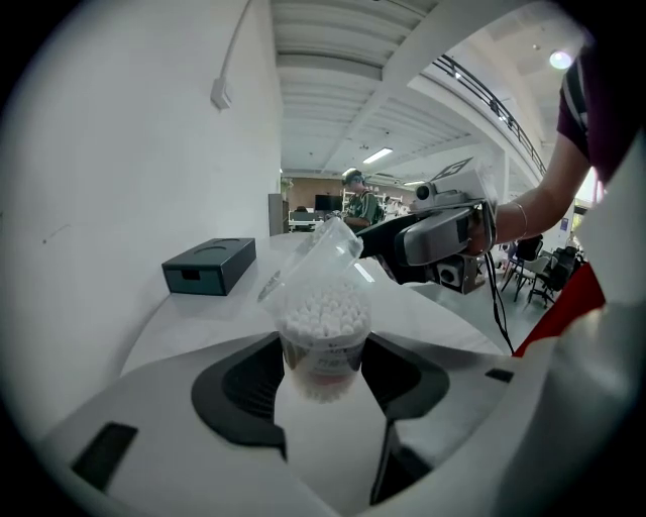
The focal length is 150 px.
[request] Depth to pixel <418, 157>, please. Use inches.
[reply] 113.4
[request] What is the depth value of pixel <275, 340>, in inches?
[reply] 3.0
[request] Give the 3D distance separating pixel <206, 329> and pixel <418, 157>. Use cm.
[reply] 446.3
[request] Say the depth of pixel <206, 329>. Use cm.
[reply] 19.0
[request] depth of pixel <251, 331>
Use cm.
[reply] 20.3
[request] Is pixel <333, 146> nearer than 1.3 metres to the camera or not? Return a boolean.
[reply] false
